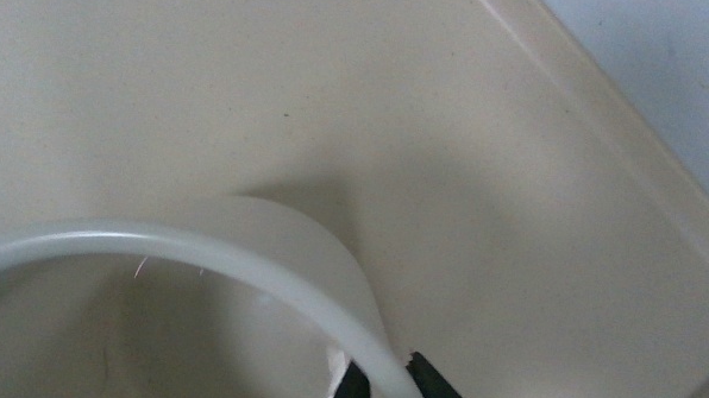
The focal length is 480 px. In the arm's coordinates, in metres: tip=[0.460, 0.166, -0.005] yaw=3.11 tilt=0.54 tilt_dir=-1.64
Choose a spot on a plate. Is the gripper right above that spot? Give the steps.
Plate: pixel (519, 203)
Going straight down, the gripper lands at: (345, 323)
Offset right in the picture ≈ 0.059 m
Offset up in the picture ≈ 0.043 m
Picture right, in the arm's axes = (cos(yaw), sin(yaw)) = (cos(3.11), sin(3.11)) = (-1.000, 0.032)
Picture up, in the arm's axes = (-sin(yaw), cos(yaw)) = (-0.032, -1.000)
Move = offset right × picture right + offset up × picture up = 0.059 × (-1.000, 0.032) + 0.043 × (-0.032, -1.000) = (-0.060, -0.041) m
Target = tip + move = (0.460, 0.166) + (-0.060, -0.041) = (0.400, 0.125) m
Length of the move = √((-0.060)² + (-0.041)²) = 0.073 m
Lined up (within 0.02 m)? 0.073 ≥ 0.02, so no
